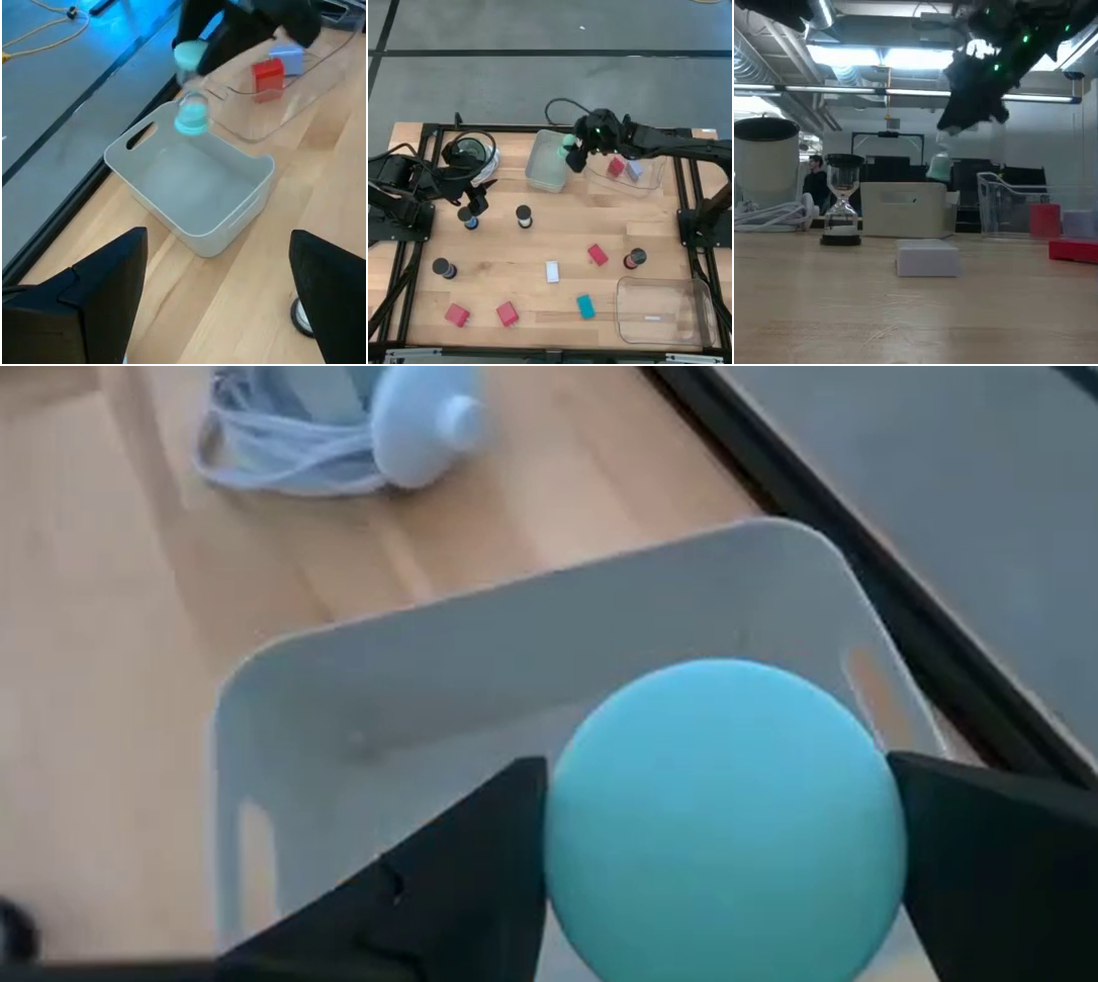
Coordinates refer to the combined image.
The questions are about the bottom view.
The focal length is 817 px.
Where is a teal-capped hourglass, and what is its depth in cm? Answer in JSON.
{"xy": [722, 843], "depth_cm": 9.5}
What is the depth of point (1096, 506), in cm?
142.5
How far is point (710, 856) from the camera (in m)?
0.094
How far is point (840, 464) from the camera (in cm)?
147.7
